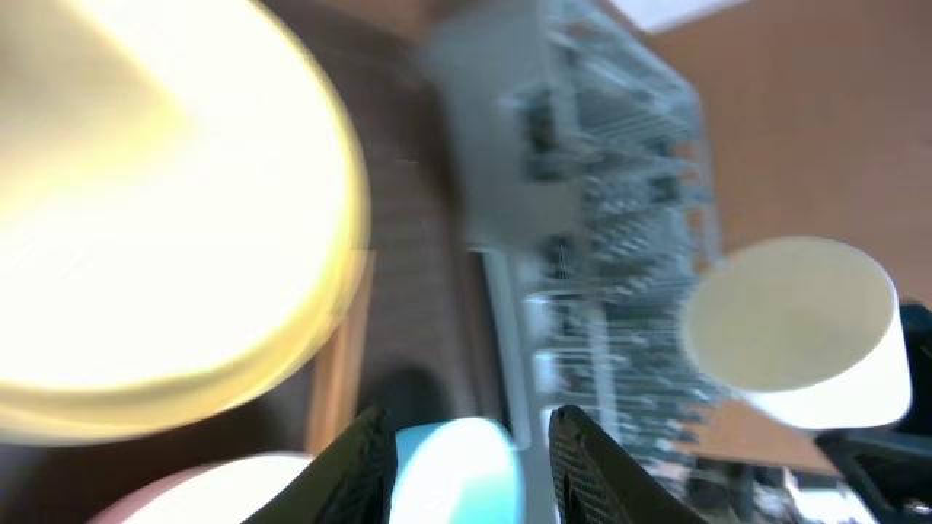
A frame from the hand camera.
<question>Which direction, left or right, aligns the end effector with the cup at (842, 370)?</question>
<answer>right</answer>
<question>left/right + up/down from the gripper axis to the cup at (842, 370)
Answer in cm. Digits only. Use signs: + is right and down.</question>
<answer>[13.8, 3.9]</answer>
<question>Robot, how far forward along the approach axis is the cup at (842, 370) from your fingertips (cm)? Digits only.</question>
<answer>6.7</answer>
